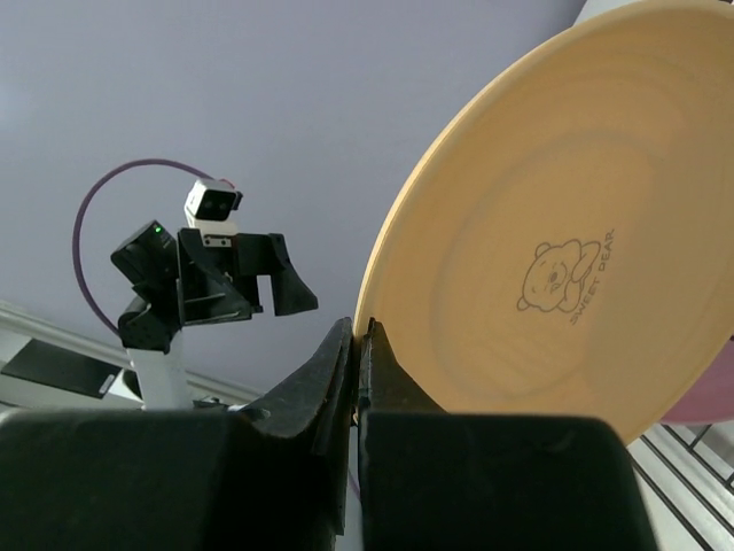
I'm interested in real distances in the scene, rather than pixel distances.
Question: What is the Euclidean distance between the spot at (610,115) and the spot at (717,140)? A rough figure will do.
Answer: 5 centimetres

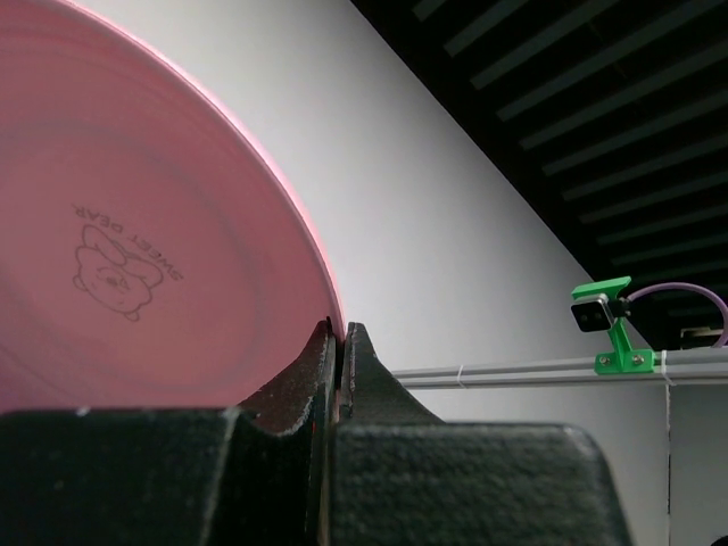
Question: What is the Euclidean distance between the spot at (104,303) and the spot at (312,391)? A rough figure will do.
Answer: 14 centimetres

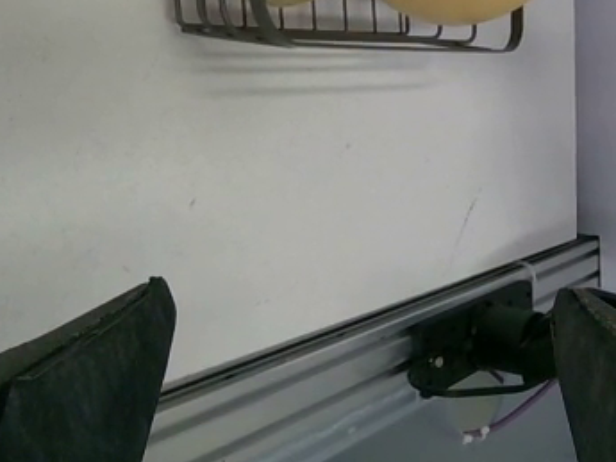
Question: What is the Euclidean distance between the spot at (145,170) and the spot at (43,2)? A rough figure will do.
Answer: 11 centimetres

